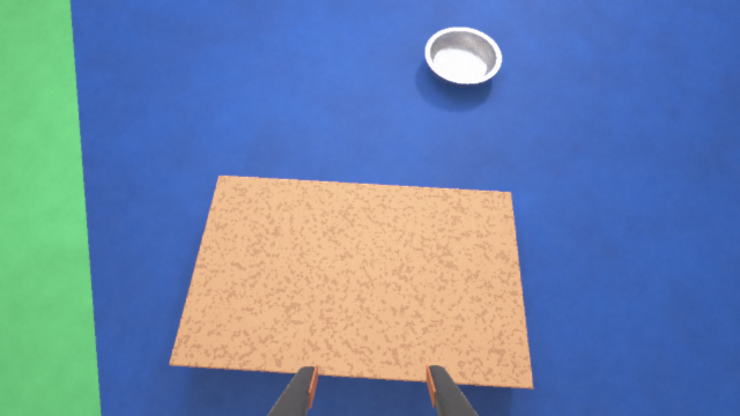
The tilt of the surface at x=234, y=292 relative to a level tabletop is 0°.
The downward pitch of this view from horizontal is 66°.
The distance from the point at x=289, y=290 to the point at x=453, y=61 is 266 mm.
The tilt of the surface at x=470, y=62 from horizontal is 0°.
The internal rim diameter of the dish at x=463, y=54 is 64 mm.
